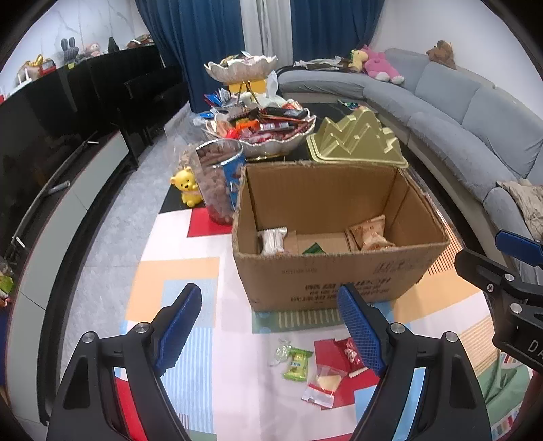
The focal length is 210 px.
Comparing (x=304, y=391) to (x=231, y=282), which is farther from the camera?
(x=231, y=282)

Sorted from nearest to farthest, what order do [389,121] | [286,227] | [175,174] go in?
[286,227] < [175,174] < [389,121]

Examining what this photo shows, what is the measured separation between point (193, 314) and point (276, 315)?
0.706ft

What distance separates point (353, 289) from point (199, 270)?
0.982 feet

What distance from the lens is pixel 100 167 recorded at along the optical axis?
3.276 feet

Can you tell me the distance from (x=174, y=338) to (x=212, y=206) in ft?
1.055

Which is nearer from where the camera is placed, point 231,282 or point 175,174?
point 231,282

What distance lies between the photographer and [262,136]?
1.434 feet

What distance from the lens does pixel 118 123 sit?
1.171m

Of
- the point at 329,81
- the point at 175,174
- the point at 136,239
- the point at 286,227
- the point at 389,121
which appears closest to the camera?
the point at 286,227

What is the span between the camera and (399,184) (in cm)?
26.6

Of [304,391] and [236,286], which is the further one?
[236,286]

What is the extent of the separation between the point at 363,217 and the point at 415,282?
0.489 ft

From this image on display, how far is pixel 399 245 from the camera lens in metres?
0.283

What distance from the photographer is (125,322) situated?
28.6 cm

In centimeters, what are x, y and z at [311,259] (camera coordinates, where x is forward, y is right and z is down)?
(17.4, 3.6, 2.4)

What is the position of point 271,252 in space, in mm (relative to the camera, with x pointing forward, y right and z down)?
(317, 3, 33)

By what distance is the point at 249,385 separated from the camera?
22.6 cm

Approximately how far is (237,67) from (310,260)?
1.538ft

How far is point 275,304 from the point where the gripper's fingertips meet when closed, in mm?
146

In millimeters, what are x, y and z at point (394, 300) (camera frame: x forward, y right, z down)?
(283, 204, 114)

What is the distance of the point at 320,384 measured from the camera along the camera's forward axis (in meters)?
0.211

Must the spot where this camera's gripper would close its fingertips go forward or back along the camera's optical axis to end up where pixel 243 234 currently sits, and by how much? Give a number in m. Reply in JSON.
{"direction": "forward", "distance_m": 0.100}

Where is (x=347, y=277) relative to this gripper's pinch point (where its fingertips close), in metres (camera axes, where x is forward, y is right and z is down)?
(0.072, 0.082, 0.014)

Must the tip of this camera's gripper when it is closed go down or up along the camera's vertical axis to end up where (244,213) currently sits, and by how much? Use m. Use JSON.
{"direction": "up", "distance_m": 0.056}

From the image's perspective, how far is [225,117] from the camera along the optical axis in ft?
1.763

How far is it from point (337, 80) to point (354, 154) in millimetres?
1656
